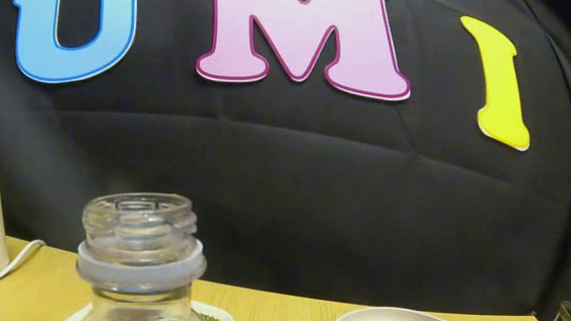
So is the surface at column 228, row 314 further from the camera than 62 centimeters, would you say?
No.
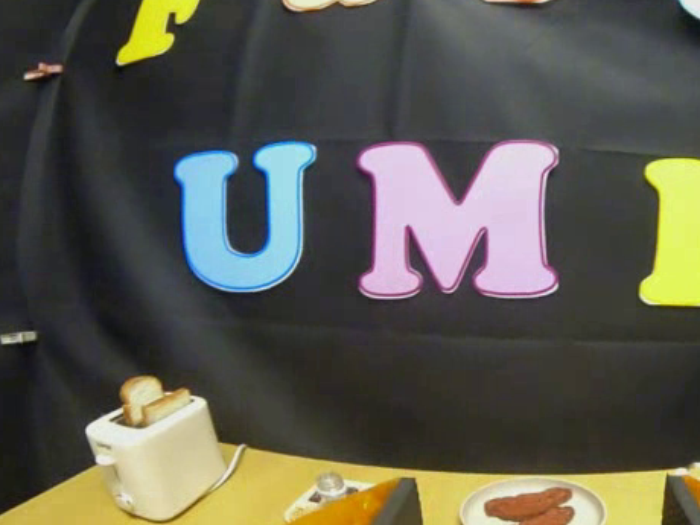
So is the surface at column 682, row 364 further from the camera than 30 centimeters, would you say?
Yes.
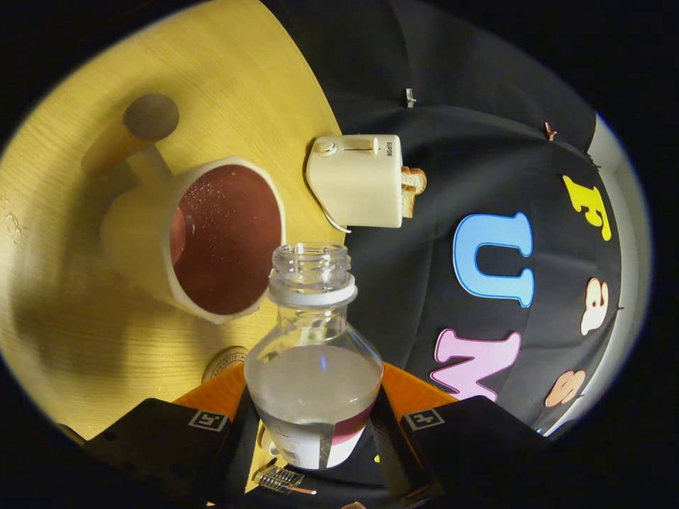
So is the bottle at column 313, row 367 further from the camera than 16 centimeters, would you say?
No.
